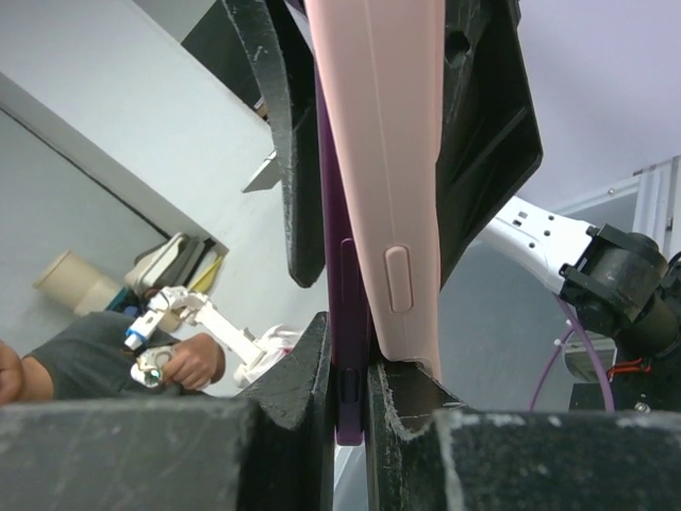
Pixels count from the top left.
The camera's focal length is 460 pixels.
Is it the spot at (238,213) or the spot at (552,347) that's farther from the camera? Answer in a sentence.
Comparing the spot at (238,213) with the spot at (552,347), the object at greater depth is the spot at (238,213).

Is it the spot at (485,368) or the spot at (17,63) that's farther from the camera? Answer in a sentence.
Comparing the spot at (485,368) with the spot at (17,63), the object at greater depth is the spot at (17,63).

Is it the spot at (272,236) or the spot at (293,377) that's farther from the camera? Answer in a sentence.
Comparing the spot at (272,236) with the spot at (293,377), the object at greater depth is the spot at (272,236).

Distance of the spot at (479,270) from the lens in centimeters? Roughly is fine. Answer in a sentence.
The spot at (479,270) appears at a camera distance of 82 centimetres.

